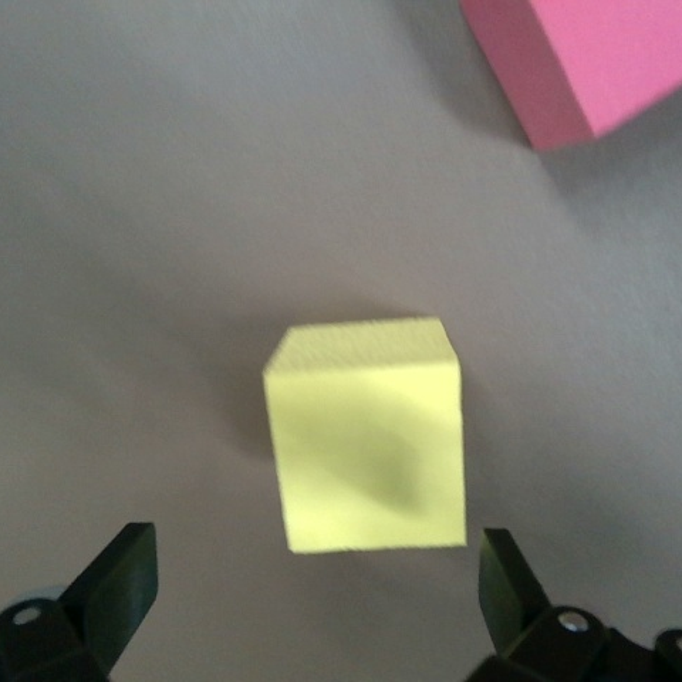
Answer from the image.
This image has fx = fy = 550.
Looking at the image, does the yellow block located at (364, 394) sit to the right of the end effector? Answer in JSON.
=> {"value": true}
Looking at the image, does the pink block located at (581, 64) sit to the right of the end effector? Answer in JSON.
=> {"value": true}
